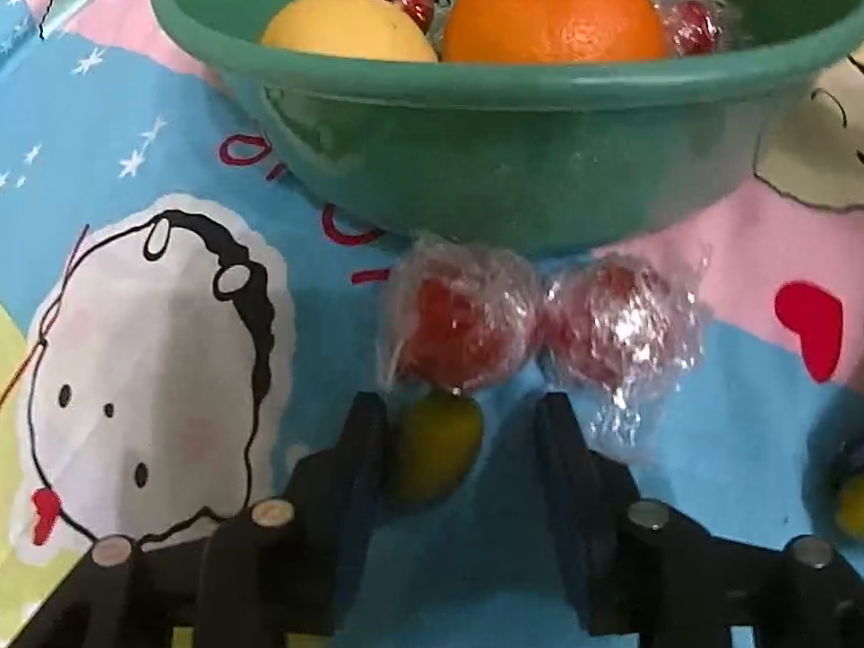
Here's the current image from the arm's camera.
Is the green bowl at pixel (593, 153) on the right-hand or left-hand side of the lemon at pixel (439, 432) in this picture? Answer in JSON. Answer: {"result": "right"}
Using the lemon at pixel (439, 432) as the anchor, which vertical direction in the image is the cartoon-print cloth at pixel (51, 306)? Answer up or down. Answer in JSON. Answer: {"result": "up"}
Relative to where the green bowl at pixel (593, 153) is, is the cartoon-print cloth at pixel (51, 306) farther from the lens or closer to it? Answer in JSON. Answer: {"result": "farther"}
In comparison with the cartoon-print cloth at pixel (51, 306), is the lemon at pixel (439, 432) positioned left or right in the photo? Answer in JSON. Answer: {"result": "right"}
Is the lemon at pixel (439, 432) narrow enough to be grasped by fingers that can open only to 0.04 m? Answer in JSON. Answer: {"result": true}
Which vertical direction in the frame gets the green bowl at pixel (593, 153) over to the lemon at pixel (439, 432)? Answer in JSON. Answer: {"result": "down"}
